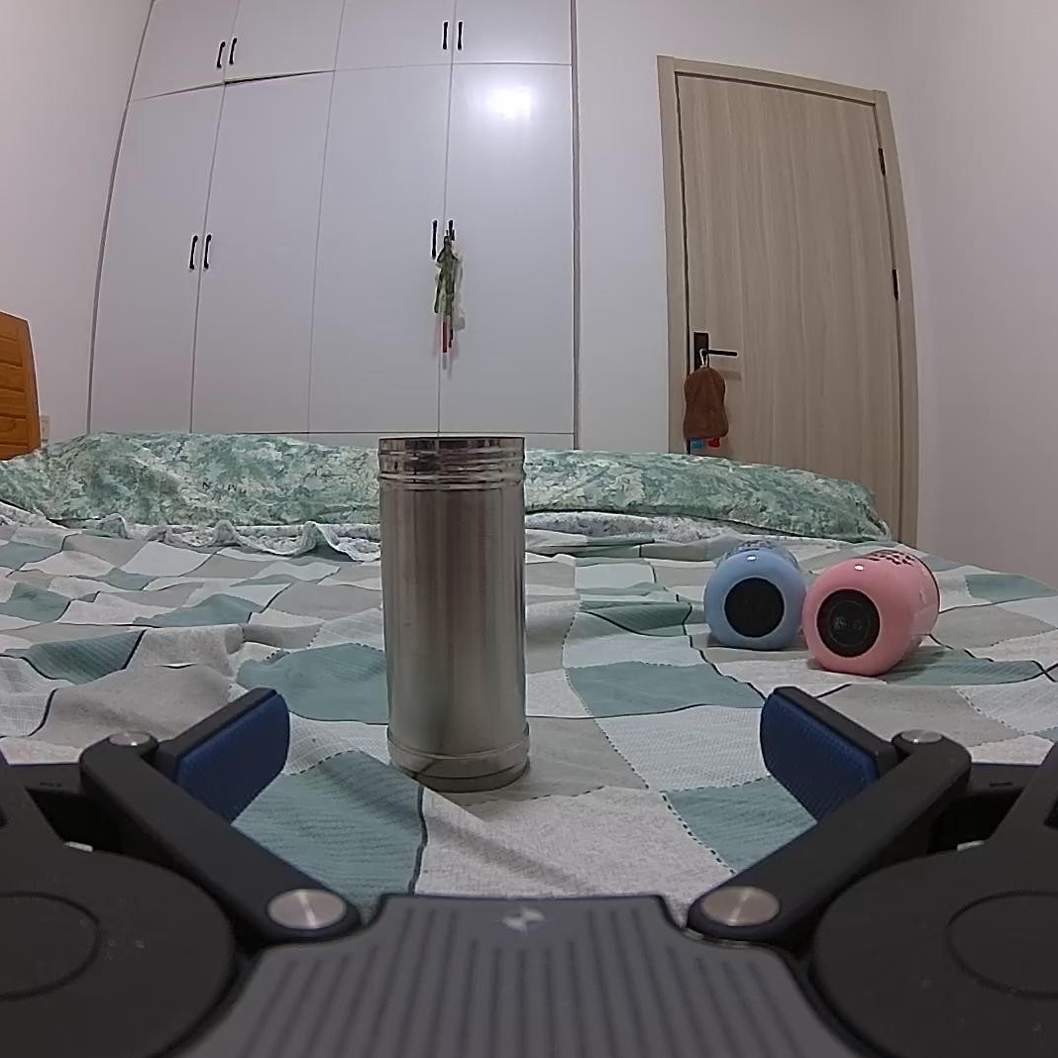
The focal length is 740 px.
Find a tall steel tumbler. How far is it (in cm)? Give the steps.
Position in the image: (450, 491)
Opposite edges: (383, 614), (524, 612)
Span in pixels = √((524 − 383)² + (614 − 612)²) = 141 px
True span ≈ 5.8 cm
Depth = focal length × true span ÷ span in pixels = 740 × 5.8 ÷ 141 = 30.4 cm
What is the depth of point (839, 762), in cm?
10.5
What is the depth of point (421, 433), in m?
2.35
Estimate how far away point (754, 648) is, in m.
0.54
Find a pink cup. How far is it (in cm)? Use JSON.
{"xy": [874, 608], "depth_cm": 44.0}
